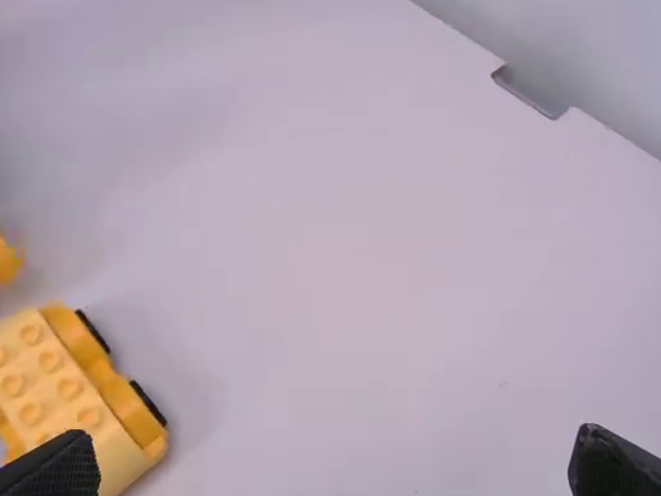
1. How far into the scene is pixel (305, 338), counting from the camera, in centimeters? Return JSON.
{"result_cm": 26.6}
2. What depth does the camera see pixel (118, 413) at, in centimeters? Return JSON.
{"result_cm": 20.1}
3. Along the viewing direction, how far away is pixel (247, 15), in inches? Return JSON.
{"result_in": 16.5}
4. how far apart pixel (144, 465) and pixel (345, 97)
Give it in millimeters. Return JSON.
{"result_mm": 282}
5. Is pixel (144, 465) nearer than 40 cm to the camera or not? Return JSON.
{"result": true}
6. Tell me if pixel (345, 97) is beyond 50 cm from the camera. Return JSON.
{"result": false}
